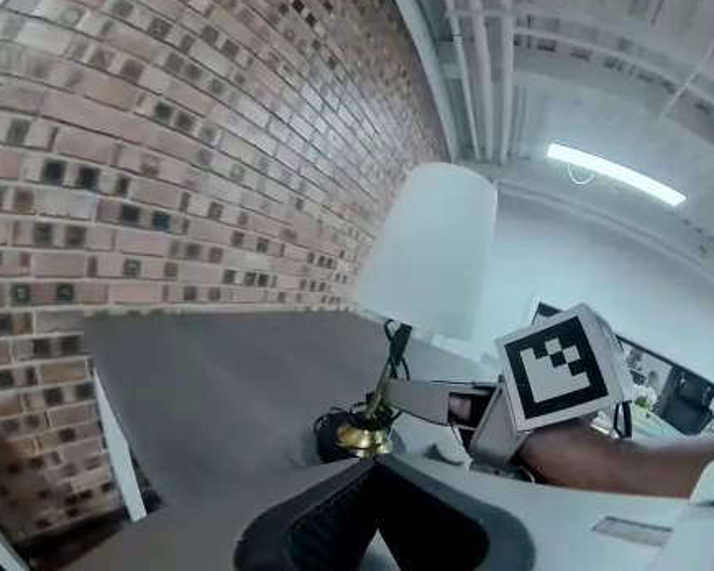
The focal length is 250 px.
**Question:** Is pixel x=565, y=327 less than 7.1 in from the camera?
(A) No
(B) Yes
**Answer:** B

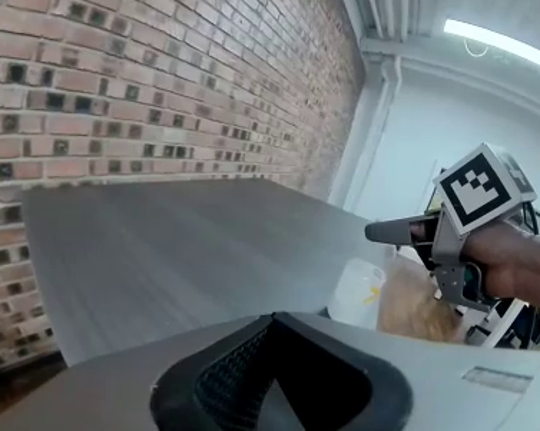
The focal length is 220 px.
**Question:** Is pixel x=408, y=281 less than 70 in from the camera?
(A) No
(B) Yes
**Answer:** A

